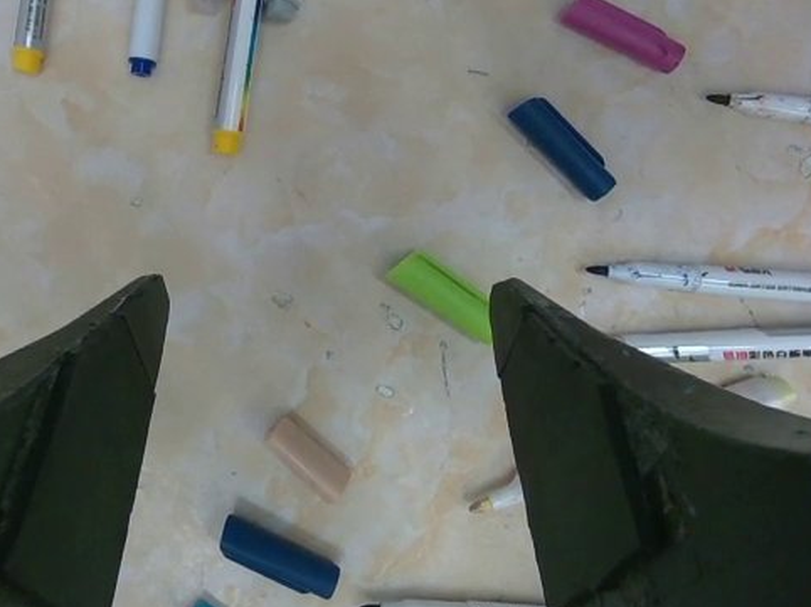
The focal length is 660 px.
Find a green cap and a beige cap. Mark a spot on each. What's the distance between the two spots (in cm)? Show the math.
Green cap: pixel (421, 278), depth ≈ 21.9 cm
Beige cap: pixel (293, 443), depth ≈ 22.0 cm
Gap in the image plane ≈ 7.0 cm
Depth gap = 22.0 - 21.9 = 0.1 cm
Straight-line distance = √(gap in the image plane² + depth gap²) = √(7.0² + 0.1²) = 7.0 cm
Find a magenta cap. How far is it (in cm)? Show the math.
Position in the image: (593, 17)
Opposite edges: (571, 6), (681, 61)
Span in the image = √((681 - 571)² + (61 - 6)²) = 123 px
Real span ≈ 4.1 cm
Depth = focal length × real span / span in the image = 660 × 4.1 / 123 = 22.0 cm
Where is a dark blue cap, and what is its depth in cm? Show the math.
Position in the image: (537, 118)
Opposite edges: (522, 103), (608, 192)
Span in the image = √((608 - 522)² + (192 - 103)²) = 124 px
Real span ≈ 4.2 cm
Depth = focal length × real span / span in the image = 660 × 4.2 / 124 = 22.4 cm
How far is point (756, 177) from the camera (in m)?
0.227
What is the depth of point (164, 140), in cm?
23.4
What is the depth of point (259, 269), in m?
0.230
